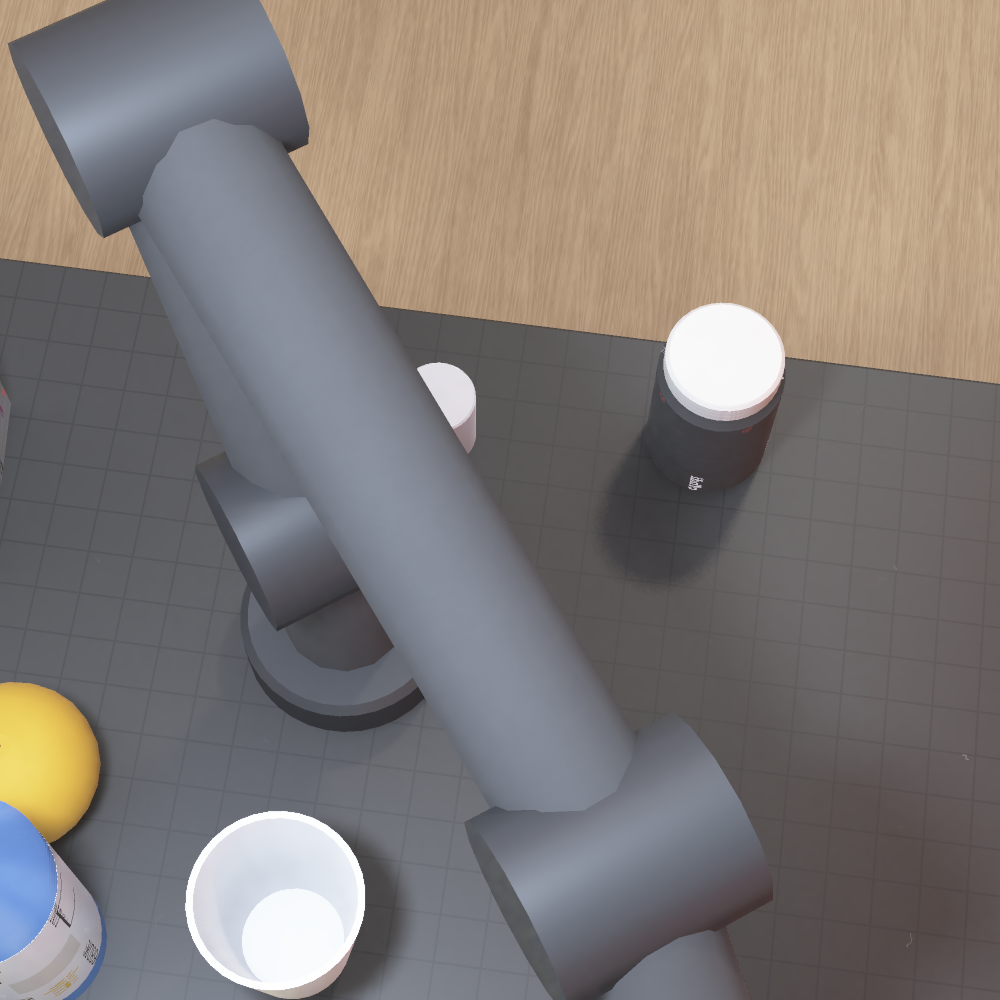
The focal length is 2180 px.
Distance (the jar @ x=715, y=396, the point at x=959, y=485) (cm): 16.8
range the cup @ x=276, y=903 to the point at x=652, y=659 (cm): 21.6
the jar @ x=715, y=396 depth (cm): 101.0
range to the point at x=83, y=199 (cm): 79.2
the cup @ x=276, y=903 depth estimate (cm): 101.8
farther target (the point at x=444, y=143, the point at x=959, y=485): point at x=444, y=143
